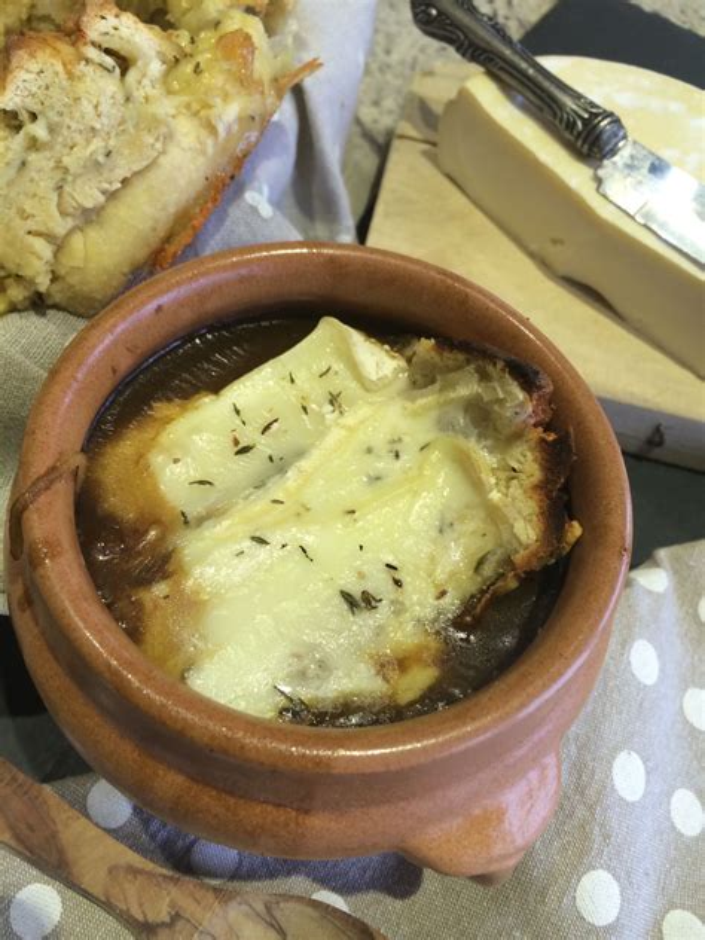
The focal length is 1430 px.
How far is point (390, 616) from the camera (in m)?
0.298
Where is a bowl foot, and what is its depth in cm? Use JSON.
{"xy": [494, 827], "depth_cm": 28.8}
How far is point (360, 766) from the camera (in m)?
0.265
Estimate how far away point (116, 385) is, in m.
0.323
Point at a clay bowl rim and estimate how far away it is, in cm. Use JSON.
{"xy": [289, 738], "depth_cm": 26.5}
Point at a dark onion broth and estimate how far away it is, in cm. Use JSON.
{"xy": [147, 564], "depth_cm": 30.1}
